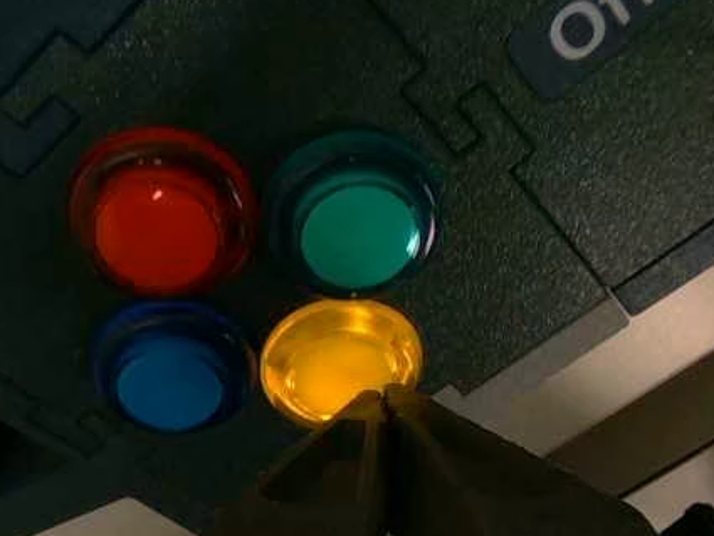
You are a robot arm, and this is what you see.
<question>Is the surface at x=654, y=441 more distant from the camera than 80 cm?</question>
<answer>No.</answer>
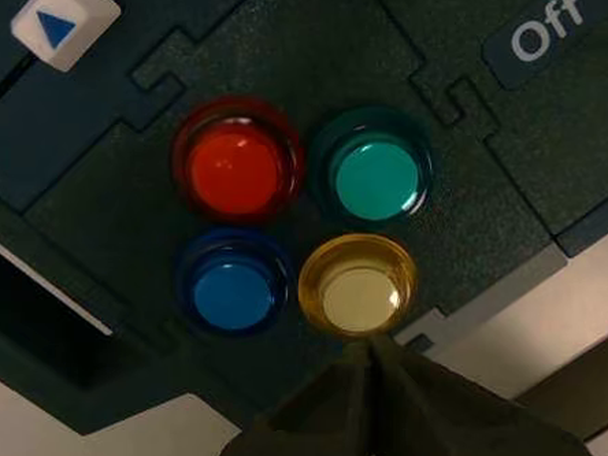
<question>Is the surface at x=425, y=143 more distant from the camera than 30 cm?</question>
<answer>No.</answer>
